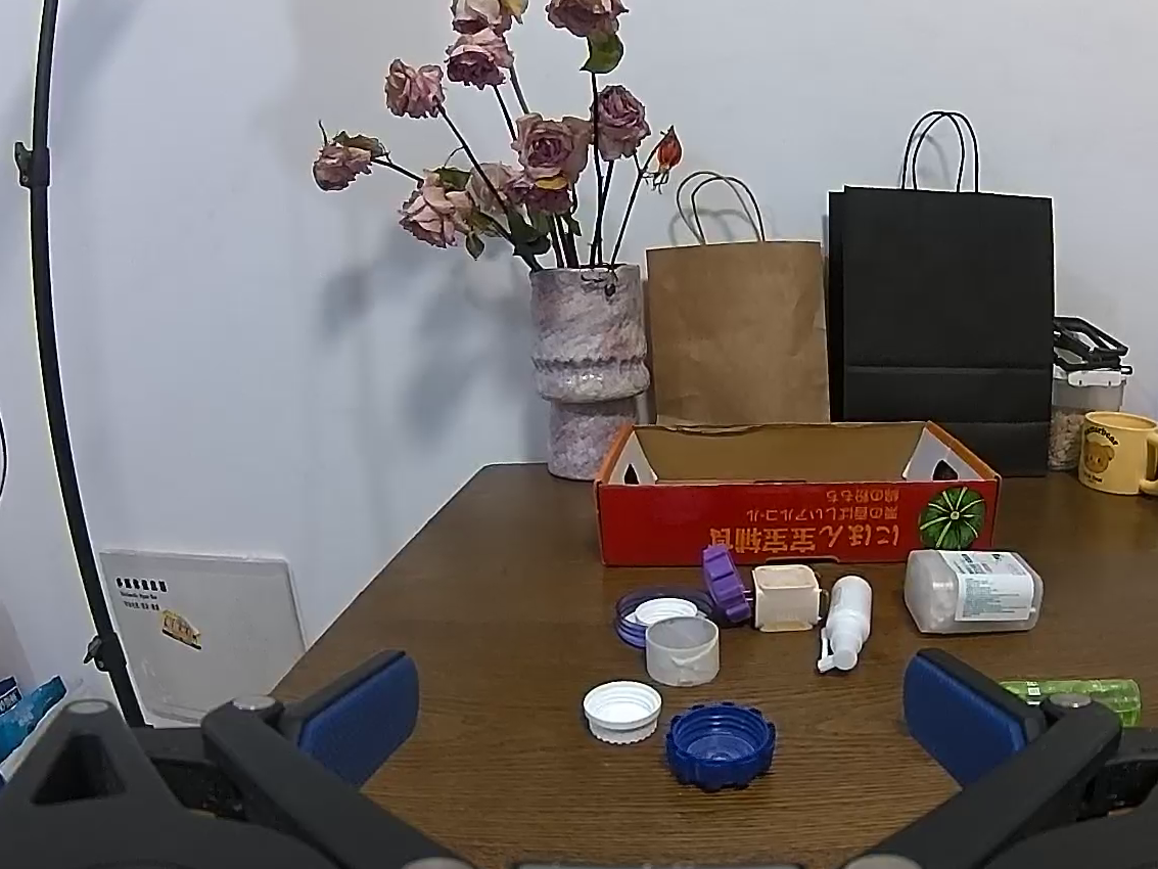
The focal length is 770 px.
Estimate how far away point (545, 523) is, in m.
0.734
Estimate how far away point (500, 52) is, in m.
0.629
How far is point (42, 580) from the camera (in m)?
1.116
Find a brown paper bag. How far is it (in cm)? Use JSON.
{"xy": [732, 313], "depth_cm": 86.9}
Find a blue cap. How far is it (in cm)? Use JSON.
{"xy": [721, 747], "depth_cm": 35.5}
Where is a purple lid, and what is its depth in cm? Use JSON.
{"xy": [721, 577], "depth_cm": 49.7}
